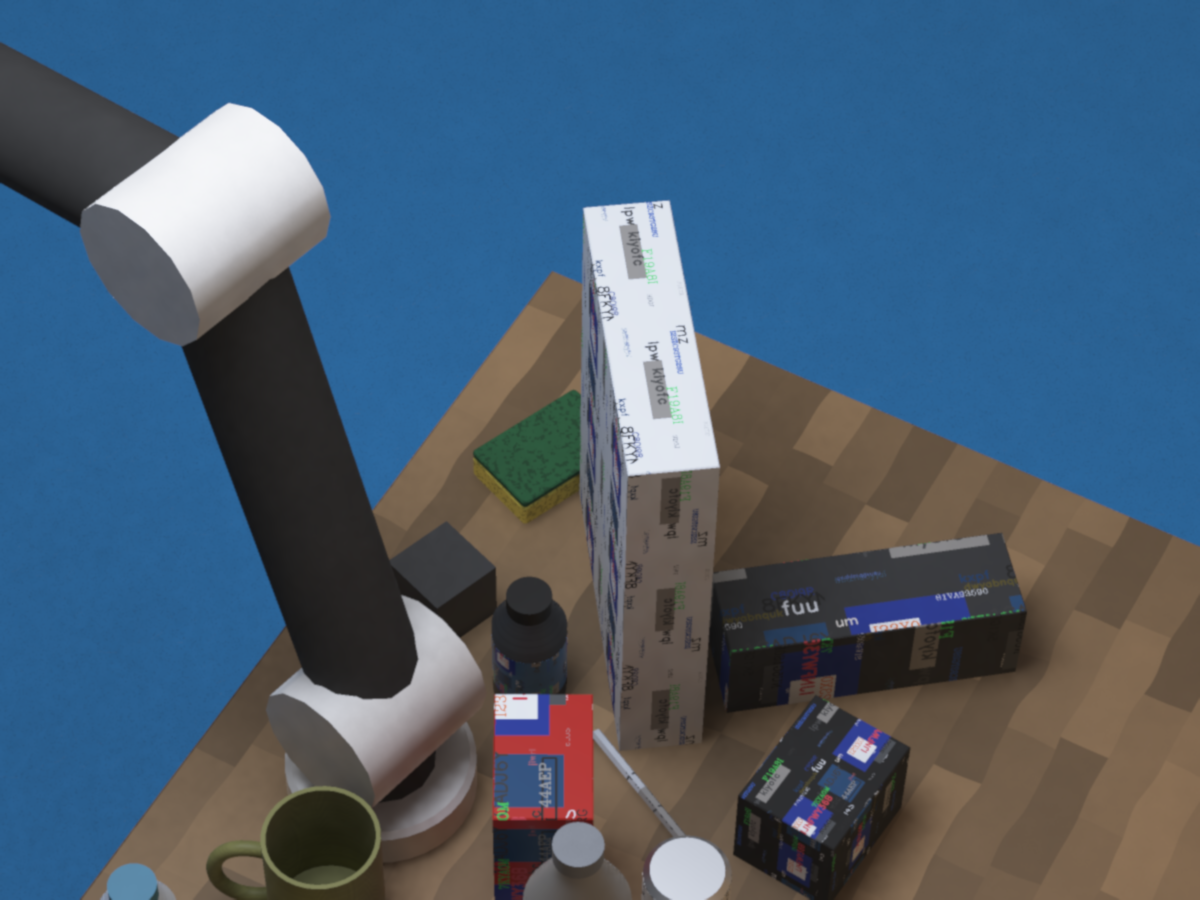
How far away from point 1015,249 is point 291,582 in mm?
1618

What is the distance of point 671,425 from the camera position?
78.12 inches

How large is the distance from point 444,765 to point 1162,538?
536 mm

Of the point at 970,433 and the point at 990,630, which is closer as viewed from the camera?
the point at 990,630

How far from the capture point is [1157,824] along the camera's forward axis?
2164 mm

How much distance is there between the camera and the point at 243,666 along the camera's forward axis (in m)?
3.121

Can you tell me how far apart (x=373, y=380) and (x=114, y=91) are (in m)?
0.497

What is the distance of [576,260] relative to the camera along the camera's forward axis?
11.289 feet

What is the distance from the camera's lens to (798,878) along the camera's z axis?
211.5 cm

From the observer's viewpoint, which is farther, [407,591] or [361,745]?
[407,591]

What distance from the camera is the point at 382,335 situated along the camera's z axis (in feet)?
11.072

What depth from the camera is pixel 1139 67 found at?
3625mm

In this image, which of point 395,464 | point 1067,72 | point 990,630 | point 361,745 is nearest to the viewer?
point 361,745

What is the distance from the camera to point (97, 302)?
3397 mm

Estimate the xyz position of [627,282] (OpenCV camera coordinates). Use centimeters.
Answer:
(1.7, -10.3, 205.4)

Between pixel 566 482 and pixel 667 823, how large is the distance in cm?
27.7

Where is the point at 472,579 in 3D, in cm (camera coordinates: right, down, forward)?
(-8.5, 8.6, 221.5)
